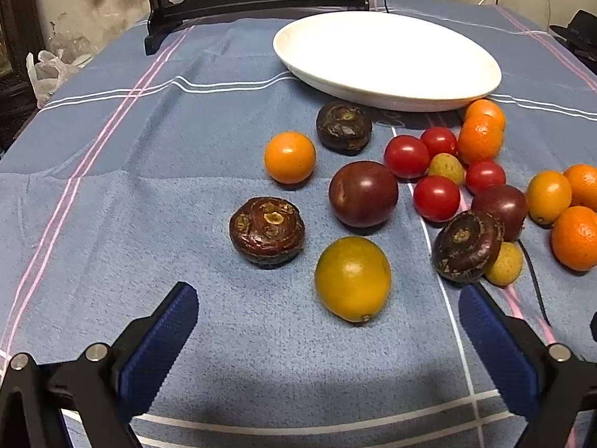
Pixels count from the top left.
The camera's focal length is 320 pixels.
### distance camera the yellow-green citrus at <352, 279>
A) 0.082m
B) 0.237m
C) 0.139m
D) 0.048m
C) 0.139m

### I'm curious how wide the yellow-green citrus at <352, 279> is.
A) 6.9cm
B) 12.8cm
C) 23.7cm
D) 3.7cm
D) 3.7cm

